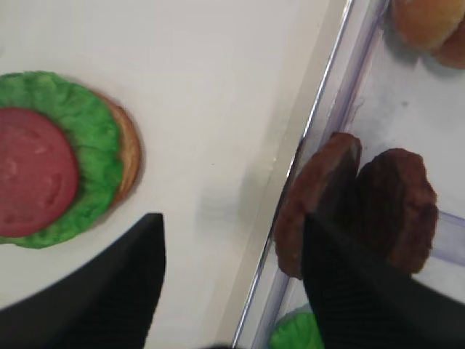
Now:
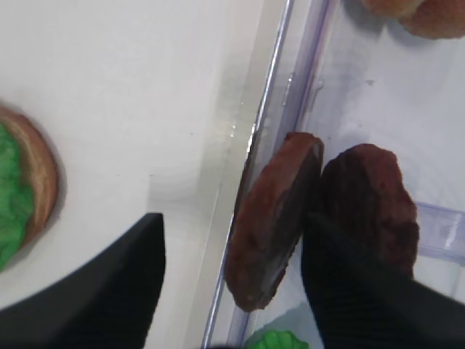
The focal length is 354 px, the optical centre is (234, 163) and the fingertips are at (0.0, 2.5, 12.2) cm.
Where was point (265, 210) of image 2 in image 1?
[313, 184]
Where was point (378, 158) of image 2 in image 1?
[407, 158]
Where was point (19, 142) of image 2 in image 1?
[118, 125]
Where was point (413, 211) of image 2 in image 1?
[434, 196]
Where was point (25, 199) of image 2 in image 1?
[116, 170]
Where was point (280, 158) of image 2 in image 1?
[326, 148]
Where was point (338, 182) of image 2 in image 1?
[371, 178]
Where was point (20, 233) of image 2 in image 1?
[109, 197]
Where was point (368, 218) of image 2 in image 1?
[396, 202]
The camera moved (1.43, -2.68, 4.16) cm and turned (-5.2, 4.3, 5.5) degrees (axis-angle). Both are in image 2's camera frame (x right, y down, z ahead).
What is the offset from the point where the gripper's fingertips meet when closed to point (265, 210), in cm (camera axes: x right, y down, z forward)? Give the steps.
Match in image 1: (313, 184)
Lens distortion: small
Without the rotation = (313, 184) rotated by (5.2, -4.3, -5.5) degrees = (286, 146)
Shift in y = 146 - 210 = -64 px
Pixels from centre = 146 - 163 = -17 px
Depth = (focal length * move down - pixels from centre * move ahead) / shift = (354 * (-2.68) - (-17) * 4.16) / (-64) = (-948.72 - (-70.72)) / (-64) = -878 / (-64) = 13.7 cm
Right of the camera = (x - centre x) * depth / focal length = (265 - 234) * 13.7 / 354 = 1.2 cm
Down from the camera = (y - centre y) * depth / focal length = (210 - 163) * 13.7 / 354 = 1.8 cm
From the fingertips = (right, down, depth) - fingertips = (1.2, 1.8, 13.7) - (0.0, 2.5, 12.2) = (1.2, -0.7, 1.5) cm
Between the fingers? no
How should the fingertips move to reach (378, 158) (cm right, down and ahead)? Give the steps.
Match in image 1: (407, 158)
Lens distortion: small
Without the rotation = (407, 158) rotated by (5.2, -4.3, -5.5) degrees = (374, 112)
Shift in y = 112 - 158 = -46 px
Pixels from centre = 112 - 163 = -51 px
Depth = (focal length * move down - pixels from centre * move ahead) / shift = (354 * (-2.68) - (-51) * 4.16) / (-46) = (-948.72 - (-212.16)) / (-46) = -736.56 / (-46) = 16.0 cm
Right of the camera = (x - centre x) * depth / focal length = (378 - 234) * 16.0 / 354 = 6.5 cm
Down from the camera = (y - centre y) * depth / focal length = (158 - 163) * 16.0 / 354 = -0.2 cm
From the fingertips = (right, down, depth) - fingertips = (6.5, -0.2, 16.0) - (0.0, 2.5, 12.2) = (6.5, -2.7, 3.8) cm
Between the fingers? no
